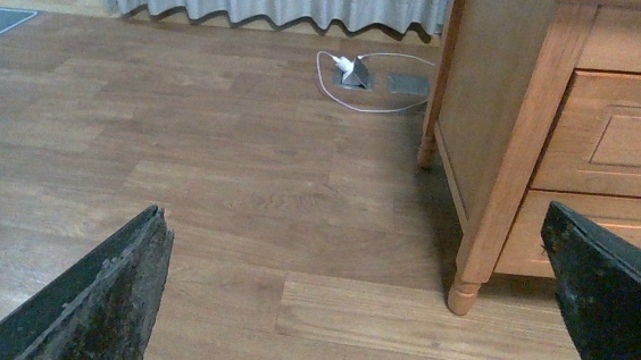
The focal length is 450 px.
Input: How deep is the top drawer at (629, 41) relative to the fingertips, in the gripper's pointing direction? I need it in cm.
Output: 32.3 centimetres
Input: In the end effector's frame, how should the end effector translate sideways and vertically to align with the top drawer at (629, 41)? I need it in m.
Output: 0.289 metres right, then 0.067 metres down
